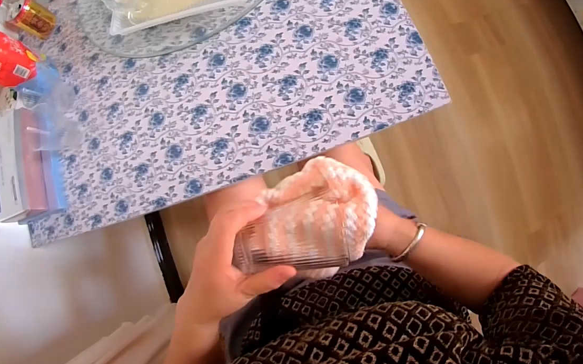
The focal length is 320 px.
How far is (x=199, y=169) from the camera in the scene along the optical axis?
0.446 m

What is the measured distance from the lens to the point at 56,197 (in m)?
0.466

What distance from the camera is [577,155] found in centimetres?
92.7

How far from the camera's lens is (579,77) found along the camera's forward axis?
0.923 meters

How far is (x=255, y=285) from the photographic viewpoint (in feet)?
0.884

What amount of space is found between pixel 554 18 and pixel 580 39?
0.168m

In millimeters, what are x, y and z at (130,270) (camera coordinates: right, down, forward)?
(-452, 267, 819)

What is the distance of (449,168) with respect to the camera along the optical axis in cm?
95.3

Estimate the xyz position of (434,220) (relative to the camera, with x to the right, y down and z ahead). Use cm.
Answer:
(45.2, 13.4, 95.9)

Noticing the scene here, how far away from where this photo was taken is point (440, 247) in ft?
0.954

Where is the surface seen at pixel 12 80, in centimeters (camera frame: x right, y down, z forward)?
(-48.4, -15.1, 38.2)

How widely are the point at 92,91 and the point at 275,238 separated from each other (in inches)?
17.59

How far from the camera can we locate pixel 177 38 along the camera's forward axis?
458 mm

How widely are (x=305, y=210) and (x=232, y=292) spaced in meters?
0.097

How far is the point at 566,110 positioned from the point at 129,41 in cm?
146.7

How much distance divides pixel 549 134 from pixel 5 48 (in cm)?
159.2

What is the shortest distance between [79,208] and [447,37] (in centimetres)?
117.9

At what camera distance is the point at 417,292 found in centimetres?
35.3
